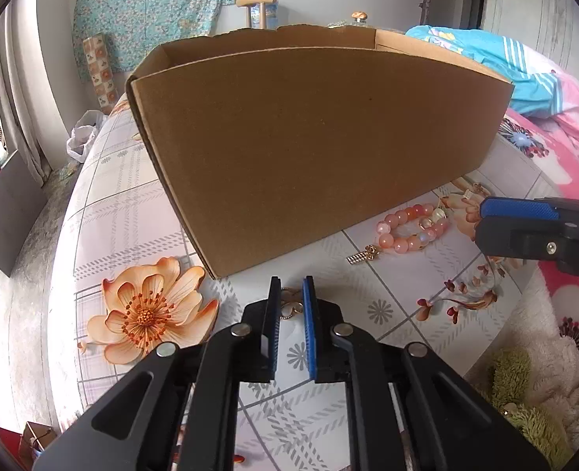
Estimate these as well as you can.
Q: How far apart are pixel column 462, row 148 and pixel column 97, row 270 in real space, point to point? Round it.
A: Roughly 0.30 m in a straight line.
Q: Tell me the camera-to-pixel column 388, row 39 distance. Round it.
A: The camera is 0.23 m from pixel column 388, row 39.
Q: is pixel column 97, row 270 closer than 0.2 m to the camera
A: Yes.
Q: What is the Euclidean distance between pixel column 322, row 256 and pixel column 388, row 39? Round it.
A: 0.32 m
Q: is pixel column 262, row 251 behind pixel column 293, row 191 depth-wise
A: Yes.
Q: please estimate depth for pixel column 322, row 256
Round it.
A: 0.15 m.
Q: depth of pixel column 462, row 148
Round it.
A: Around 0.15 m.
